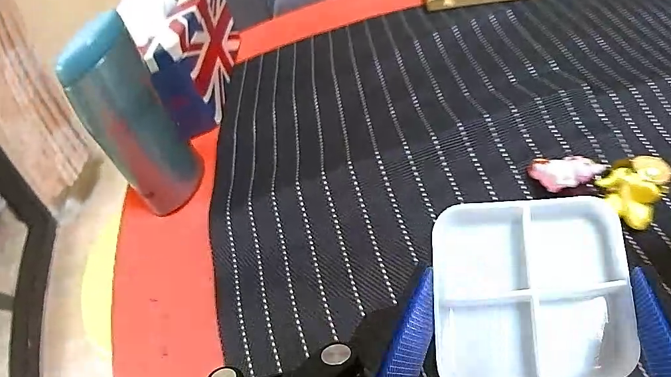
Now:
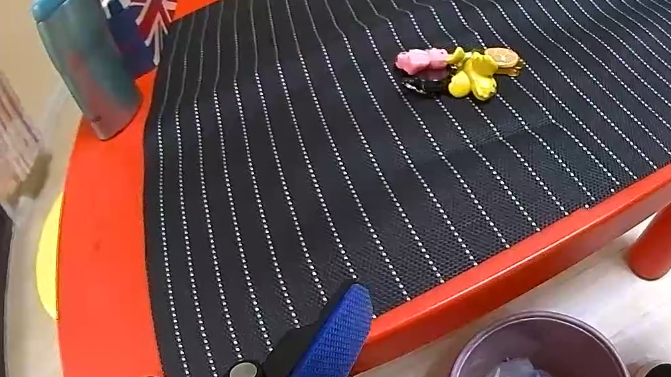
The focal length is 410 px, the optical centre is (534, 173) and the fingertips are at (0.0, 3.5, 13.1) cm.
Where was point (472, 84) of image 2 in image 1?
[626, 211]
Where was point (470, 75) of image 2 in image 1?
[626, 201]
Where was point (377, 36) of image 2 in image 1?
[498, 126]
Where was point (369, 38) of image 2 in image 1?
[489, 127]
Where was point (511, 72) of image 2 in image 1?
[662, 190]
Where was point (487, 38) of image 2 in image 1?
[628, 138]
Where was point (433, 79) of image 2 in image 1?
[578, 198]
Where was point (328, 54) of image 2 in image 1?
[439, 144]
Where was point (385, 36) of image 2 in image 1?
[509, 127]
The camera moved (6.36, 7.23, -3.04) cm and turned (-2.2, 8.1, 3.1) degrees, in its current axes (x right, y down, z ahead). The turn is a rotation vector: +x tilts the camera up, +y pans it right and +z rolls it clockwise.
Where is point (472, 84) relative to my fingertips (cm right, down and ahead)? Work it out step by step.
Same point in image 1: (626, 211)
Lens distortion: small
Corrected for the turn = (626, 211) rotated by (2.2, -8.1, -3.1) degrees = (568, 191)
Parallax in y = 191 − 84 = 107 px
Pixels from centre = 191 − 173 = 18 px
Depth = (focal length × move down − pixels from centre × move ahead) ÷ parallax = (410 × 7.23 − 18 × (-3.04)) ÷ 107 = (2964.3 − (-54.72)) ÷ 107 = 3019.02 ÷ 107 = 28.2 cm
Right of the camera ≈ -4.4 cm
Down from the camera ≈ -6.3 cm
Offset = (right, down, depth) − fingertips = (-4.4, -6.3, 28.2) − (0.0, 3.5, 13.1) = (-4.4, -9.8, 15.1) cm
Would the fingertips close on that exact spot? no
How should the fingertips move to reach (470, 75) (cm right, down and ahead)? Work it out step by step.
Same point in image 1: (626, 201)
Lens distortion: small
Corrected for the turn = (626, 201) rotated by (2.2, -8.1, -3.1) degrees = (567, 181)
Parallax in y = 181 − 75 = 106 px
Pixels from centre = 181 − 173 = 8 px
Depth = (focal length × move down − pixels from centre × move ahead) ÷ parallax = (410 × 7.23 − 8 × (-3.04)) ÷ 106 = (2964.3 − (-24.32)) ÷ 106 = 2988.62 ÷ 106 = 28.2 cm
Right of the camera ≈ -4.5 cm
Down from the camera ≈ -7.0 cm
Offset = (right, down, depth) − fingertips = (-4.5, -7.0, 28.2) − (0.0, 3.5, 13.1) = (-4.5, -10.5, 15.1) cm
Would the fingertips close on that exact spot? no
